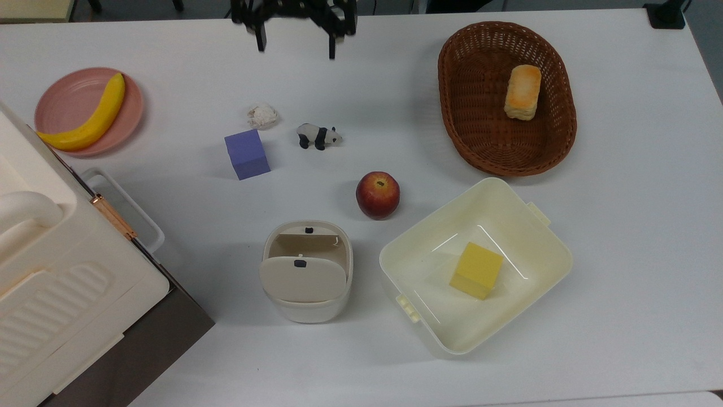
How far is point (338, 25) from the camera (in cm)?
61.3
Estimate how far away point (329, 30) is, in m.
0.609
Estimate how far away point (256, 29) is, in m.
0.620
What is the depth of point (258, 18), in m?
0.605
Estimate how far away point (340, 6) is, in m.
0.577
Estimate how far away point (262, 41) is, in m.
0.644
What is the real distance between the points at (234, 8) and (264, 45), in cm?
6.9
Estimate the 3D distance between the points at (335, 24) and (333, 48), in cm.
3.2
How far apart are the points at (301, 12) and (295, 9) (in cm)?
0.8
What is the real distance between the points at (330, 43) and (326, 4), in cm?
4.5
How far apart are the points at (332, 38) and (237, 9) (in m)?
0.117
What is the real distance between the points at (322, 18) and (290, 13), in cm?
3.9
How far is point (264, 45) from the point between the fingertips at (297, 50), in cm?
4.3
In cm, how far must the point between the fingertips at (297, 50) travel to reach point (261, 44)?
4.6
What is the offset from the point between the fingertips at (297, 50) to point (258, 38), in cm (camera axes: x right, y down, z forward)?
-4.5, -0.7, -2.6
